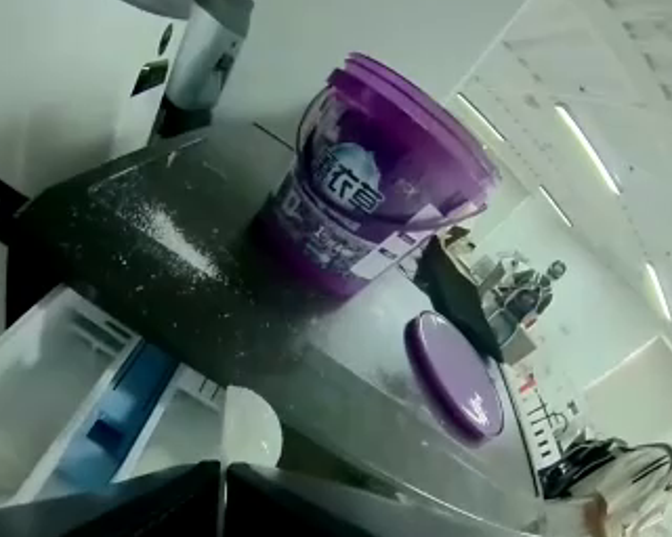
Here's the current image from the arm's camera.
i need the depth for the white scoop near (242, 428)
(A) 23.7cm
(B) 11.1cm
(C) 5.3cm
B
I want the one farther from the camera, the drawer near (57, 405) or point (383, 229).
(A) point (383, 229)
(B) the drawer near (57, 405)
A
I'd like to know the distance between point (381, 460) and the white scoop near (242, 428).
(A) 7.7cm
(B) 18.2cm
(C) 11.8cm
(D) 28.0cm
C
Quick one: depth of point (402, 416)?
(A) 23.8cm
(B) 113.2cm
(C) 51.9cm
A
